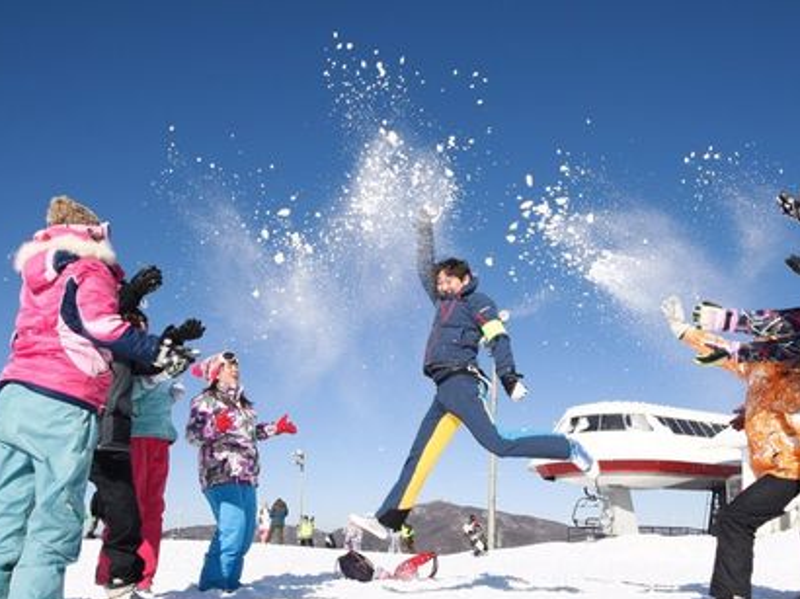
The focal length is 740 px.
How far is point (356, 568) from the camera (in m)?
6.535
